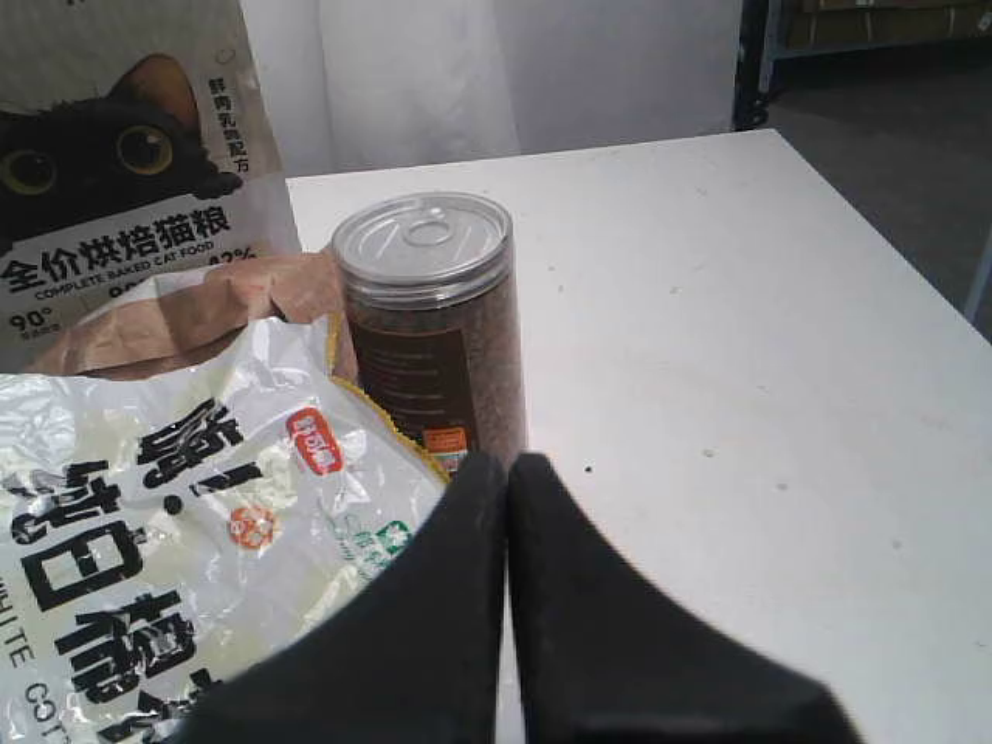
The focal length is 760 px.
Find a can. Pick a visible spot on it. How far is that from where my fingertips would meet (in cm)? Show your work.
Where the fingertips would meet: at (504, 555), depth ~ 12.0 cm
Can: at (431, 309), depth ~ 27.1 cm
Ahead = object depth - fingertip depth = 27.1 - 12.0 = 15.1 cm
Right of the fingertips ~ -2.4 cm
Down from the fingertips ~ -4.5 cm
Distance = sqrt(ahead**2 + right**2 + down**2) = sqrt(15.1**2 + (-2.4)**2 + (-4.5)**2) = 15.9 cm
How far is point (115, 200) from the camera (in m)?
0.319
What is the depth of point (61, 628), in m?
0.178
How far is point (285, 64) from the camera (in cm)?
75.9
